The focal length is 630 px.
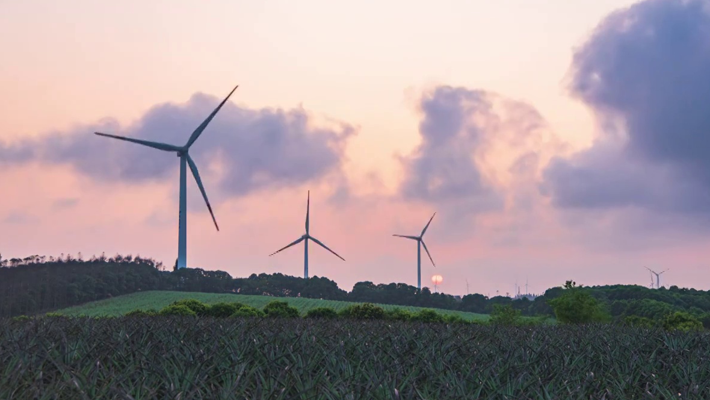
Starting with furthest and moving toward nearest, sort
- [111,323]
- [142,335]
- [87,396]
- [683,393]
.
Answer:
1. [111,323]
2. [142,335]
3. [683,393]
4. [87,396]

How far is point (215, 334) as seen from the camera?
13768mm

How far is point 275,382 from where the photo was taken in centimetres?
929

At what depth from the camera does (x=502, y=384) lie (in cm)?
991

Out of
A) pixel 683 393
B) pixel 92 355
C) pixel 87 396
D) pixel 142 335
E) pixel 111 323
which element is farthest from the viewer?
pixel 111 323

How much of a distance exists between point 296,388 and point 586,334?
14222 mm

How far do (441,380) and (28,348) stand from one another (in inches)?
290

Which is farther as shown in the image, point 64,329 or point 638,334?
point 638,334

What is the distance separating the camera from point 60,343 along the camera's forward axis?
12.4m

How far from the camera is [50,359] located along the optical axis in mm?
10255

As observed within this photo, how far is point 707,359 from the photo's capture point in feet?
44.0

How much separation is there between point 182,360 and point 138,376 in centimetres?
106

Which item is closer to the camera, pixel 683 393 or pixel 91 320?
pixel 683 393

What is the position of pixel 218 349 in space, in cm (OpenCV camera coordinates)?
(-261, 285, 1198)

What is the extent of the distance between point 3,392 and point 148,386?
72.7 inches

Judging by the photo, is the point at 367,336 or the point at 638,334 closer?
the point at 367,336

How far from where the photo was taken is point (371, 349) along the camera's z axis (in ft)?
41.0

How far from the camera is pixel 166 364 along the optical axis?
9872 millimetres

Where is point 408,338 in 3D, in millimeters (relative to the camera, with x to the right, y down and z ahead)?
(1287, 3325, 15092)

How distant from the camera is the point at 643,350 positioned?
51.7 feet

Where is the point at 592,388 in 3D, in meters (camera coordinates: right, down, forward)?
(4.12, 3.27, 10.96)

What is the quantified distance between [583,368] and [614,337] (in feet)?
22.6

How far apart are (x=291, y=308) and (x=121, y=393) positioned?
39.4 m
